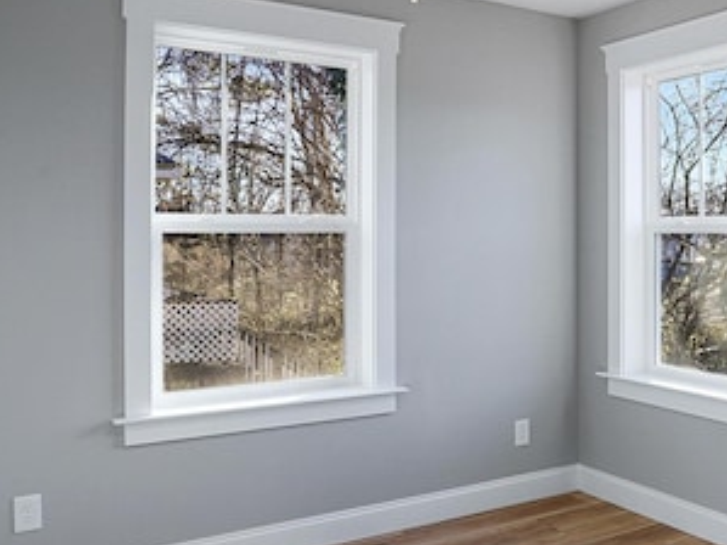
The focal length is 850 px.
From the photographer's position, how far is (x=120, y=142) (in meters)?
3.35

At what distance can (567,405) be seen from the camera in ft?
14.0

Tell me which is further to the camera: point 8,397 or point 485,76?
point 485,76

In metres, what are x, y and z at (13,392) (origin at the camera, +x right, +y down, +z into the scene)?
(-1.19, 0.42, 3.23)

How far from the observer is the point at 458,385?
3995 mm

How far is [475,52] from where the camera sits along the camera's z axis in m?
3.97

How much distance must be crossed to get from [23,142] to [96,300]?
1.99 feet

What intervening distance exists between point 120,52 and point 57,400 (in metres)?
1.29

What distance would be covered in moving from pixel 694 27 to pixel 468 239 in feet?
4.61

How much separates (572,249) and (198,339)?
1.89 meters

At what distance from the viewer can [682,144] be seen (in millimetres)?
3786

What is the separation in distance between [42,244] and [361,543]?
1750 mm

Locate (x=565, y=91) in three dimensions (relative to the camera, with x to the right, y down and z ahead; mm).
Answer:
(1031, -928, 4199)

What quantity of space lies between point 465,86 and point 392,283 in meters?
1.00

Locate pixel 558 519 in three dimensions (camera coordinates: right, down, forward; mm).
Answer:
(906, 1148, 3861)

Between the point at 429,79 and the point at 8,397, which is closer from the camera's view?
the point at 8,397

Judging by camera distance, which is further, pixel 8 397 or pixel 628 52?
pixel 628 52

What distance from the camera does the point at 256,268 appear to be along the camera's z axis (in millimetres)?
3690

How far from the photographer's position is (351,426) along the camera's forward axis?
3.77m

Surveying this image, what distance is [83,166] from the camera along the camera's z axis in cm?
331

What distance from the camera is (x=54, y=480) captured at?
10.8 ft
